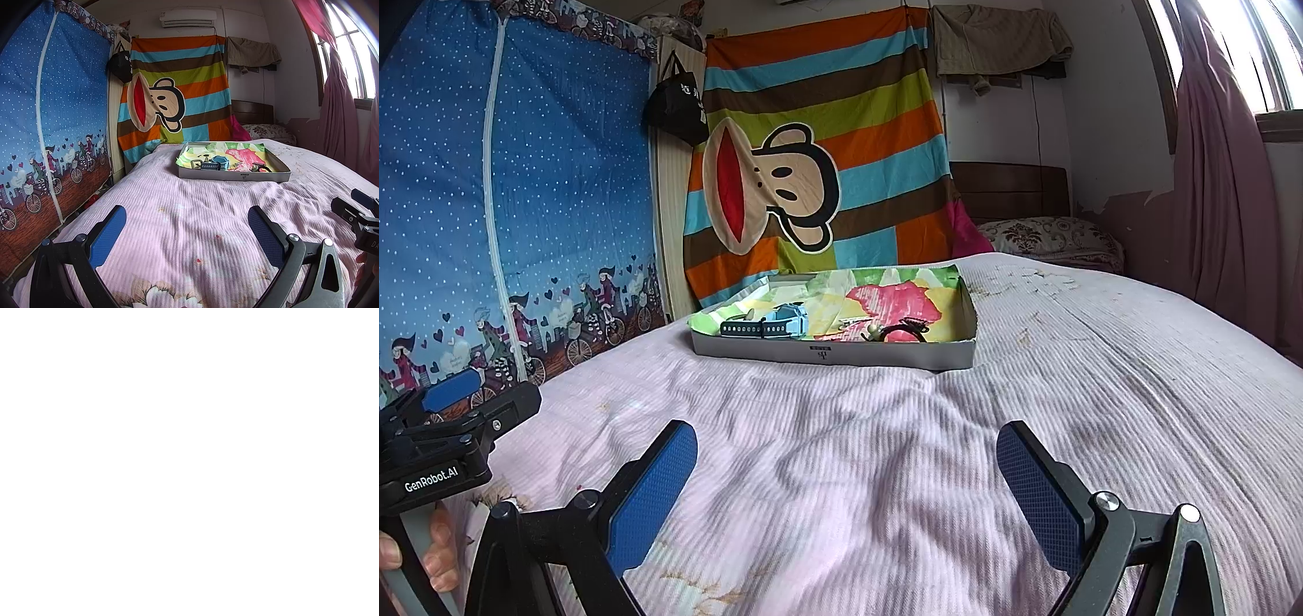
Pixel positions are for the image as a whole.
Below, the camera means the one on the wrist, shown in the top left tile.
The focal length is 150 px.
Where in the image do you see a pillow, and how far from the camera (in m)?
(270,133), 1.285 m

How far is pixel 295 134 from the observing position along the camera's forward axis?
1.266 m

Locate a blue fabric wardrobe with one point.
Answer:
(47, 113)

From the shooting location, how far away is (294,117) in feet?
4.131

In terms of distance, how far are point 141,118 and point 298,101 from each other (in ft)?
5.638

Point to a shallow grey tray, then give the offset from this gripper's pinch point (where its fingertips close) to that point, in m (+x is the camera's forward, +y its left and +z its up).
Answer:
(234,176), offset (0.244, -0.127, 0.004)

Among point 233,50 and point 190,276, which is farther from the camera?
point 233,50

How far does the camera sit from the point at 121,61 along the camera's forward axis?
0.930 m

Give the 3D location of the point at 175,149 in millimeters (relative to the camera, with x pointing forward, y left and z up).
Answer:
(616, 51, 64)

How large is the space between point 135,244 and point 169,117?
148.9cm

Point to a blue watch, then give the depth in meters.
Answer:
[217,163], 0.377 meters

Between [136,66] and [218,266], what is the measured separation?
73.06 inches

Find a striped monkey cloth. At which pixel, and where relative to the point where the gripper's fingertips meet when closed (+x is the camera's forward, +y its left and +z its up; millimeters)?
(175,99), offset (1431, 136, 791)

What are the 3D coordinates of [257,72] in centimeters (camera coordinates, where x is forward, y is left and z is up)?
(153.9, -95.2, 126.3)

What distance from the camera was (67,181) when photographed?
0.634 m

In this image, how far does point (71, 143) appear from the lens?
652 mm

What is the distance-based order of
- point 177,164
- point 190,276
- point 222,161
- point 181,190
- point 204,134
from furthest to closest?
point 204,134 → point 222,161 → point 177,164 → point 181,190 → point 190,276

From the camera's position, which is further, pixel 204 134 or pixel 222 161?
pixel 204 134

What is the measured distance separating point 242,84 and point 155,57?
3.832 ft

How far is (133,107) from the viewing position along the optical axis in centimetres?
136.7

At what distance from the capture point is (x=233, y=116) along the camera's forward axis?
1.513m

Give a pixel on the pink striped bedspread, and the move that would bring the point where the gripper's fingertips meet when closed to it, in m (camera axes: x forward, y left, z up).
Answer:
(201, 208), offset (0.142, -0.028, -0.049)

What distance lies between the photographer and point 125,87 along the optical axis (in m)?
1.328
